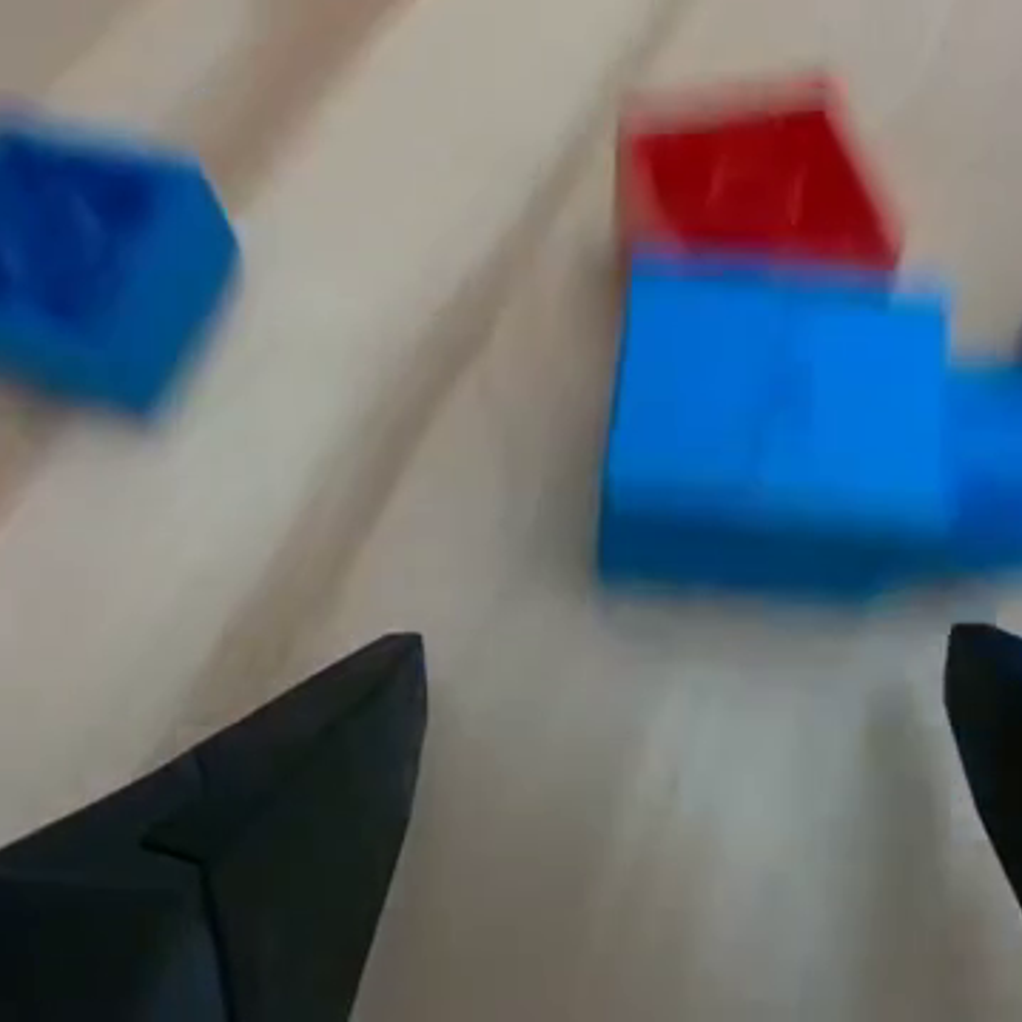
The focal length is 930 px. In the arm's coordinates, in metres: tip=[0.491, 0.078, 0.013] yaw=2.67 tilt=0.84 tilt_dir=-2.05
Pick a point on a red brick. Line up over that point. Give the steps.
Red brick: pixel (752, 172)
Where the gripper would land: (669, 700)
Gap right in the picture: about 0.012 m
Gap up in the picture: about 0.070 m
Picture right, in the arm's axes = (cos(yaw), sin(yaw)) = (cos(2.67), sin(2.67)) = (-0.891, 0.454)
Picture up, in the arm's axes = (-sin(yaw), cos(yaw)) = (-0.454, -0.891)
Move = gap right * picture right + gap up * picture up = 0.012 * (-0.891, 0.454) + 0.070 * (-0.454, -0.891) = (-0.042, -0.057) m
Goal = tip + move = (0.491, 0.078) + (-0.042, -0.057) = (0.449, 0.021) m
Length of the move = sqrt((-0.042)^2 + (-0.057)^2) = 0.071 m
Lined up before the move (within 0.02 m)? 0.071 >= 0.02, so no
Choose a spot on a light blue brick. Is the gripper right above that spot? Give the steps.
Light blue brick: pixel (772, 425)
Where the gripper would land: (669, 700)
Gap right in the picture: about 0.011 m
Gap up in the picture: about 0.025 m
Picture right, in the arm's axes = (cos(yaw), sin(yaw)) = (cos(2.67), sin(2.67)) = (-0.891, 0.454)
Picture up, in the arm's axes = (-sin(yaw), cos(yaw)) = (-0.454, -0.891)
Move = gap right * picture right + gap up * picture up = 0.011 * (-0.891, 0.454) + 0.025 * (-0.454, -0.891) = (-0.021, -0.017) m
Goal = tip + move = (0.491, 0.078) + (-0.021, -0.017) = (0.470, 0.061) m
Length of the move = sqrt((-0.021)^2 + (-0.017)^2) = 0.027 m
Lined up (within 0.02 m)? 0.027 >= 0.02, so no
